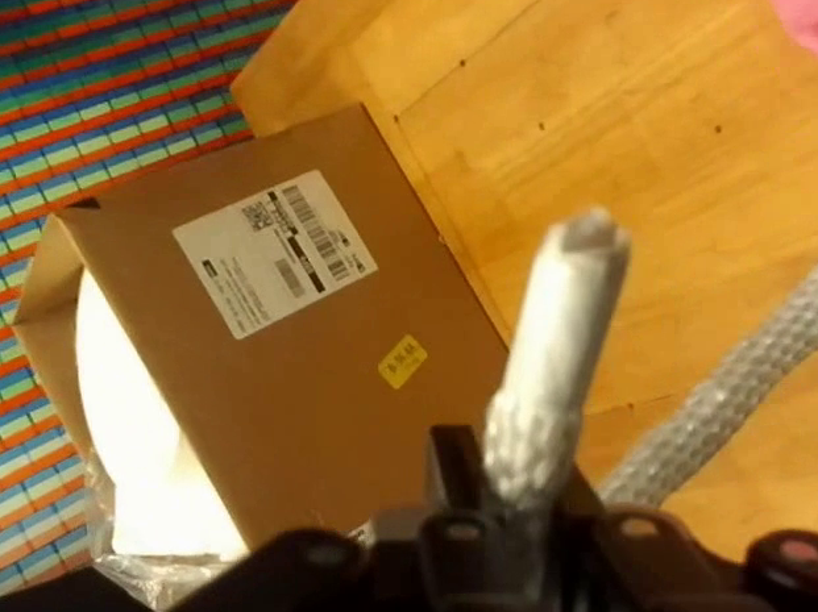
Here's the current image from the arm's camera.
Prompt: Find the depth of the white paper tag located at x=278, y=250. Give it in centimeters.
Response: 78.7 cm

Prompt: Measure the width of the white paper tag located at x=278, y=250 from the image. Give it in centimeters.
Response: 10.2 cm

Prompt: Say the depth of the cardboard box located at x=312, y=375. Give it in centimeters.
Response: 76.4 cm

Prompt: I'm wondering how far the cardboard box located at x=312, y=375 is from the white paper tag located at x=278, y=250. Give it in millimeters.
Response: 108 mm

